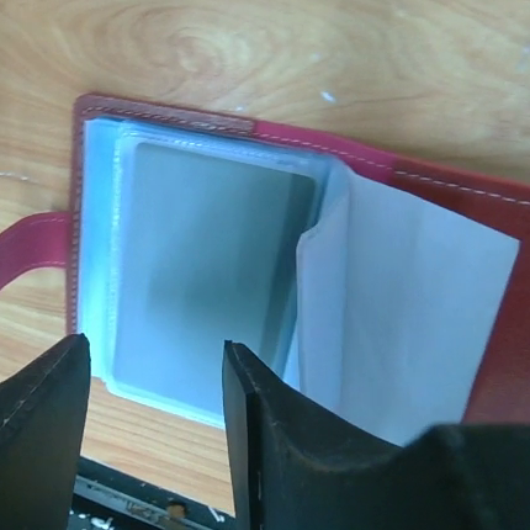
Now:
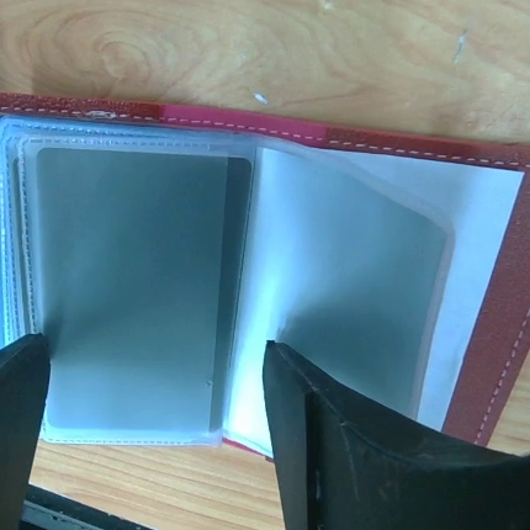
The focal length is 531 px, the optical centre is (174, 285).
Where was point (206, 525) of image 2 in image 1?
hidden
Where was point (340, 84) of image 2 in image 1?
[406, 87]
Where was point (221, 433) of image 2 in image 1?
hidden
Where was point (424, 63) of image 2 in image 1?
[488, 71]
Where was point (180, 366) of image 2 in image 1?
hidden
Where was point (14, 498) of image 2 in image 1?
on the gripper
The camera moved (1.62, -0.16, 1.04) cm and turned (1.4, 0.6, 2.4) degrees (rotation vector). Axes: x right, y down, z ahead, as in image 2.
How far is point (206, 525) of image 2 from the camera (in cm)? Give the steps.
Same point in image 1: hidden, so can't triangulate
Depth by eye ~ 19.4 cm
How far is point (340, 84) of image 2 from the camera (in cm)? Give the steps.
Same point in image 1: (406, 87)
Lens distortion: small
With the camera's turn undone = (406, 87) rotated by (-1.4, -0.6, -2.4) degrees = (389, 93)
Disparity in x = 389 - 340 = 49 px
Pixels from centre = 389 - 174 = 215 px
Depth = (focal length * move right - pixels from centre * move ahead) / disparity = (531 * 1.62 - 215 * 1.04) / 49 = (860.22 - 223.6) / 49 = 636.62 / 49 = 13.0 cm
